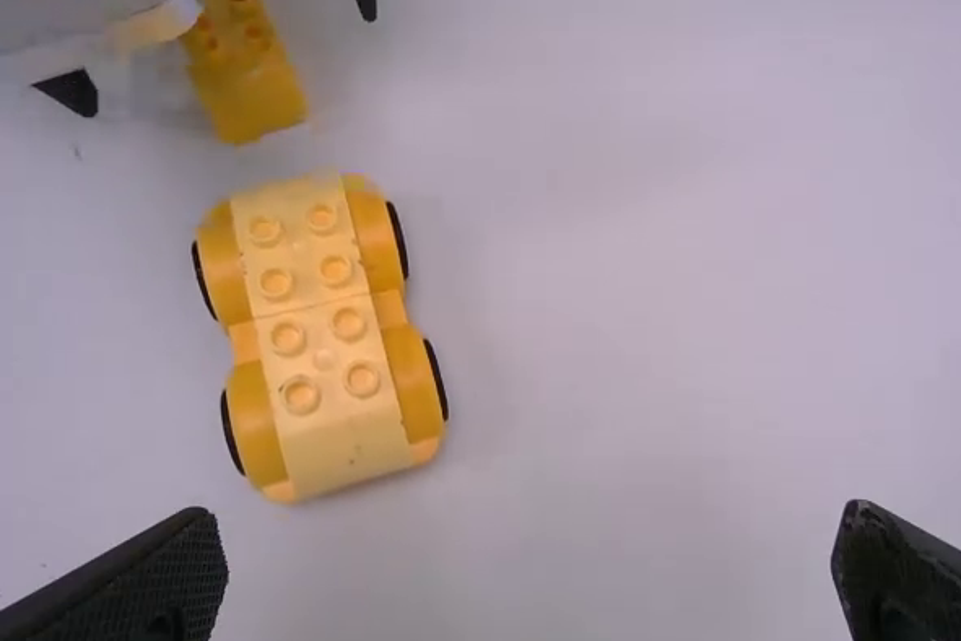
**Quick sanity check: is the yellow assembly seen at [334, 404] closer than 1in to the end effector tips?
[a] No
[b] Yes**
[a] No

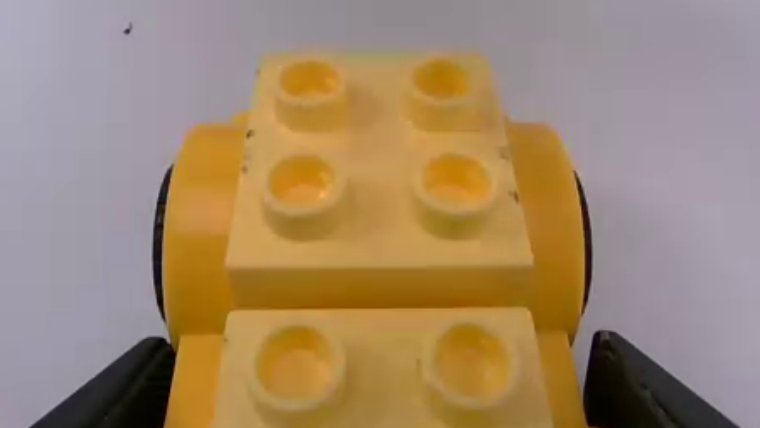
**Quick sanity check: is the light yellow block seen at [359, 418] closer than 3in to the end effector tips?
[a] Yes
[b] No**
[a] Yes

